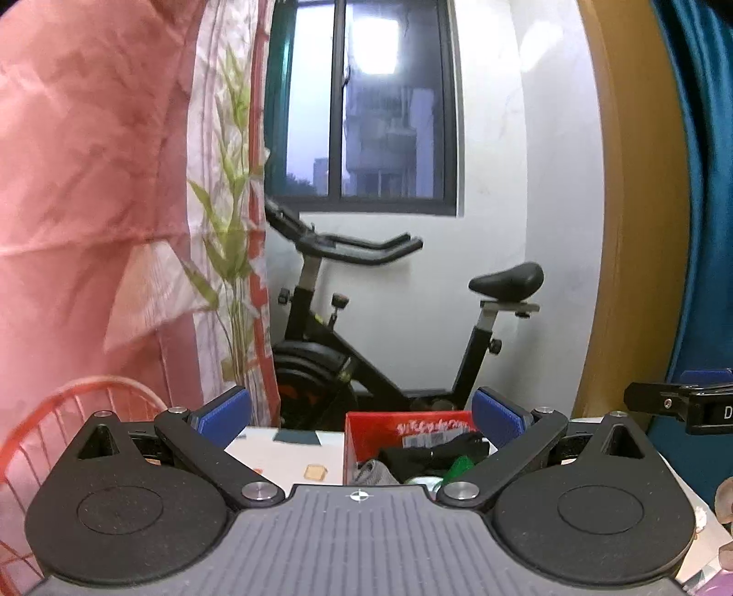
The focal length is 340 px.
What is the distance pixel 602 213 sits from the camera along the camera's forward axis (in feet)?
2.30

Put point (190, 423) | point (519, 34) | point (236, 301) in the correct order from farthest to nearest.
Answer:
point (519, 34), point (236, 301), point (190, 423)

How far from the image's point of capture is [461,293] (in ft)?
4.30

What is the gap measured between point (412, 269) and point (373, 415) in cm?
80.8

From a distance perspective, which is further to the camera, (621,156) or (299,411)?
(299,411)

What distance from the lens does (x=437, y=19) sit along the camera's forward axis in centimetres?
114.9

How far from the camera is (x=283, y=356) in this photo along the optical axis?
1083 mm

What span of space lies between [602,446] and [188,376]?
577 millimetres

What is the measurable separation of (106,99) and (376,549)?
0.46 metres

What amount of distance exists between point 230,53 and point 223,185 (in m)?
0.30

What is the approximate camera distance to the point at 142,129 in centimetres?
34.2

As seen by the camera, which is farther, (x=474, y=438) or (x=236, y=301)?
(x=236, y=301)

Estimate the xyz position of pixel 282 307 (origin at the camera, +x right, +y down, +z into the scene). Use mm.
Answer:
(-302, -7, 1290)

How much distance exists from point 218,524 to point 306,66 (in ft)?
5.64

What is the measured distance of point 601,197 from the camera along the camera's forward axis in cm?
69.4

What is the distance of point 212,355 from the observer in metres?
0.61

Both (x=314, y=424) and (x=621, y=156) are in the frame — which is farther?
(x=314, y=424)

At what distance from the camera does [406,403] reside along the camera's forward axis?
110.2cm

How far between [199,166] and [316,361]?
0.71 meters

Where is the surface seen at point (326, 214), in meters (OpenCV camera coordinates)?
(-0.133, -0.364, 1.278)

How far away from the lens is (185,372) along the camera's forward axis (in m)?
0.51

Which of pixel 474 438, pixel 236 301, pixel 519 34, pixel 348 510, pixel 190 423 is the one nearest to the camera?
pixel 348 510

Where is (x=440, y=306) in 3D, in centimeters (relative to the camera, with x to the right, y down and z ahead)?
(31.1, -1.3, 132.7)
